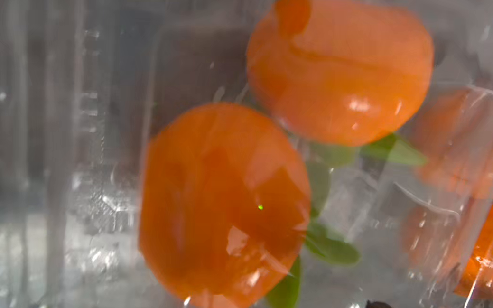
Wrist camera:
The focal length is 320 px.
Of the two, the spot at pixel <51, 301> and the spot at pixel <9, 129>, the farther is the spot at pixel <51, 301>.
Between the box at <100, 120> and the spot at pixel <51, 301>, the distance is 0.07 m.
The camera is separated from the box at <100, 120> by 0.11 m.
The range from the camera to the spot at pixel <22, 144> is 0.10 m.
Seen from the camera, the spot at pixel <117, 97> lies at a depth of 0.11 m.
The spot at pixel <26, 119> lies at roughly 0.10 m from the camera.
